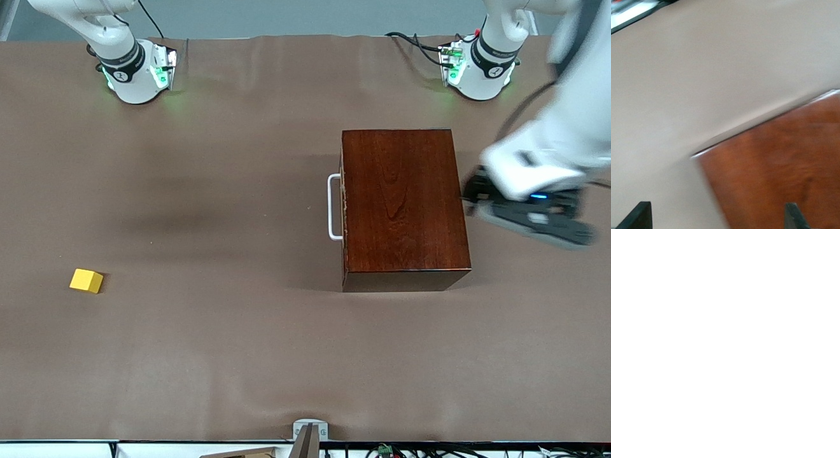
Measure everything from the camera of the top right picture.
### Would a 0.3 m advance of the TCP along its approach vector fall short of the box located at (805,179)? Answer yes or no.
No.

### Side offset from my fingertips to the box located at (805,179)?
Should be 131 mm to the right.

